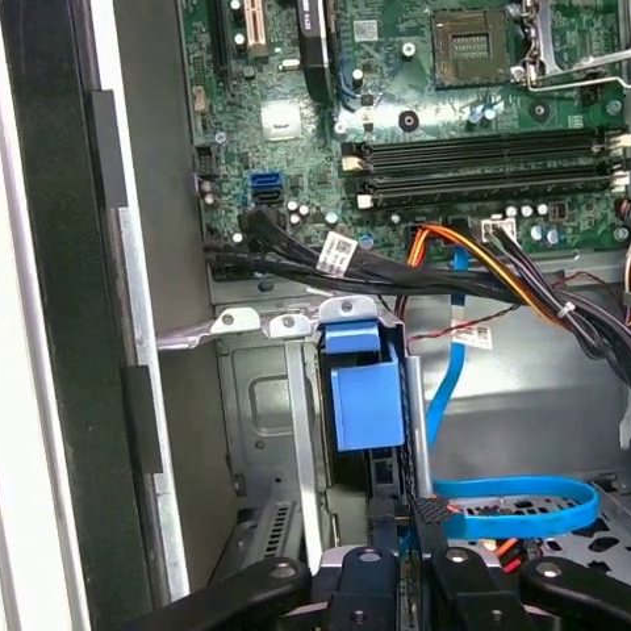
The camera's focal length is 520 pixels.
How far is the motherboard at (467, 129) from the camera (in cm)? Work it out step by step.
True size ≈ 24.1 cm
Endpoints: (192, 129), (626, 129)
Size in the image = 626 − 192 = 434 px
Distance = focal length × true size / size in the image = 520 × 24.1 / 434 = 28.9 cm
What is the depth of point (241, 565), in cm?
24.7
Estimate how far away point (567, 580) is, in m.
0.10
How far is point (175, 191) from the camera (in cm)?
24.6
